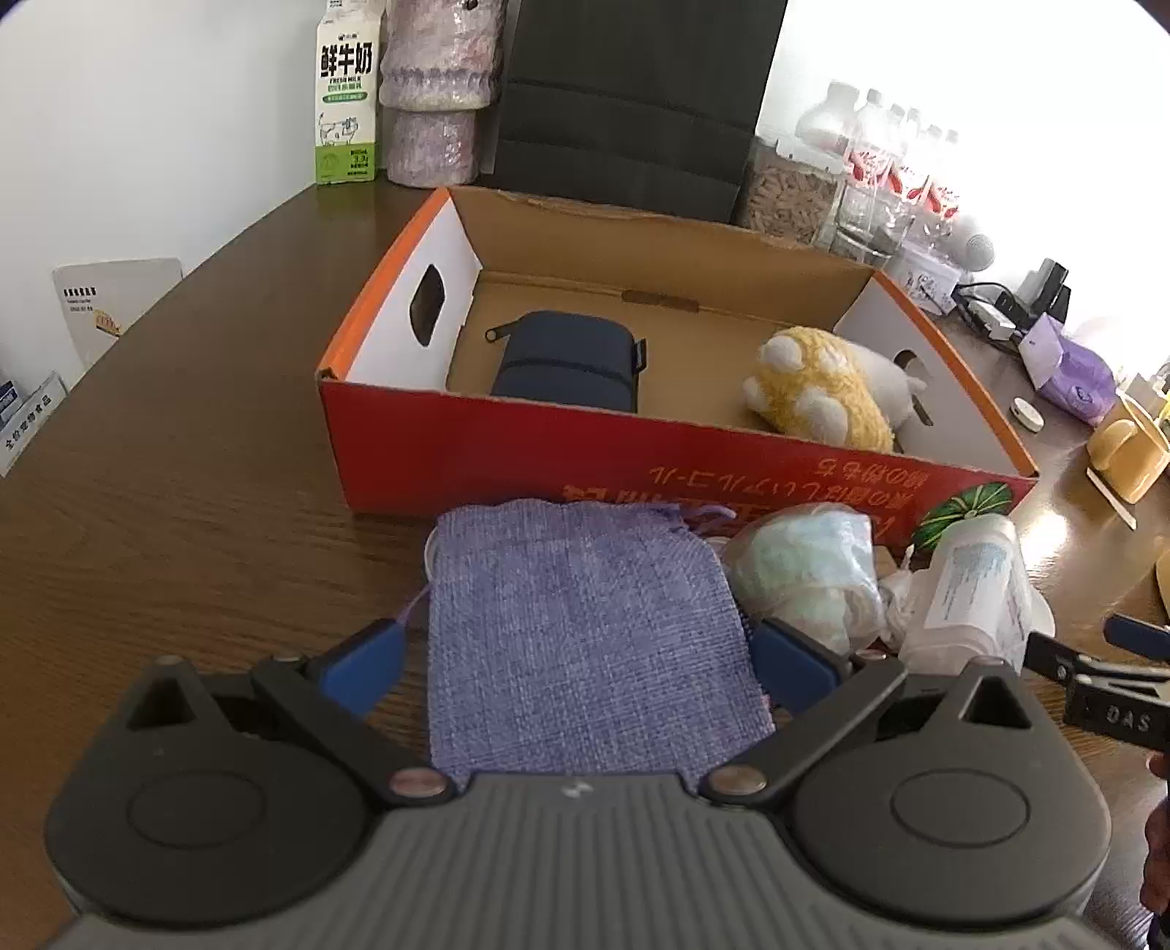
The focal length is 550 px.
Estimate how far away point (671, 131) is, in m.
0.458
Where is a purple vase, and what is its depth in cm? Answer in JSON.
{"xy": [432, 88], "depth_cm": 42.5}
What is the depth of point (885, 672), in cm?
8.1
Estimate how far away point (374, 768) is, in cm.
6.0
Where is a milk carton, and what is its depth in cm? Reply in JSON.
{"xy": [348, 96], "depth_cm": 44.6}
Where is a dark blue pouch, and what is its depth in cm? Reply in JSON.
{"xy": [567, 362], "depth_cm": 25.9}
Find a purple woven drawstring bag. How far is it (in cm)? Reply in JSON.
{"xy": [586, 622], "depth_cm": 16.5}
